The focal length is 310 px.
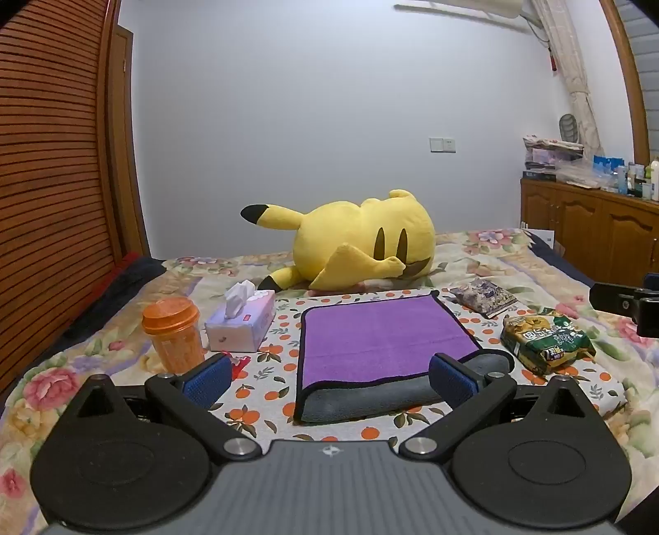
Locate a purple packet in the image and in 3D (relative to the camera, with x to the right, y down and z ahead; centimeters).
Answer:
[483,297], at (31.2, 2.6, 58.0)

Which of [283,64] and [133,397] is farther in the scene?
[283,64]

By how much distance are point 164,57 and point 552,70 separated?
9.018 feet

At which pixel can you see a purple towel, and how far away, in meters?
(378, 342), 0.509 meters

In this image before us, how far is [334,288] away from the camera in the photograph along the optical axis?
0.760 meters

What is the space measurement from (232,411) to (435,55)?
6.947 ft

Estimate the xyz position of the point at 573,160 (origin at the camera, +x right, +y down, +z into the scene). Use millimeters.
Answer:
(1539, -798, 1376)

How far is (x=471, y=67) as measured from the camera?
1.477m

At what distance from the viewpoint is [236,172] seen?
1716 mm

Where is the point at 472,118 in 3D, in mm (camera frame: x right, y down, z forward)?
(896, -1073, 1608)

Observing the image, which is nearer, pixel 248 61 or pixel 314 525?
pixel 314 525

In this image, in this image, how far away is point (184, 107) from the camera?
153.6cm

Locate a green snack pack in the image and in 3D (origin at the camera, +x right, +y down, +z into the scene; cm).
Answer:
(545,342), at (32.5, 8.7, 38.1)

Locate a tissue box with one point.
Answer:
(243, 321)

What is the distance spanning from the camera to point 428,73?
1.510 metres

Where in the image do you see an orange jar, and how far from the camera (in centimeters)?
[175, 336], 34.8 centimeters

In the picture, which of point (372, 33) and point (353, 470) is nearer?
point (353, 470)

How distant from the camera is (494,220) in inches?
72.68

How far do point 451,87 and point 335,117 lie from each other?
782 millimetres

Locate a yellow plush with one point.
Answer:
[362,243]

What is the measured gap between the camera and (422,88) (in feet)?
5.085

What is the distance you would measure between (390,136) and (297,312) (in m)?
1.450

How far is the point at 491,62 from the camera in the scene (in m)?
1.450
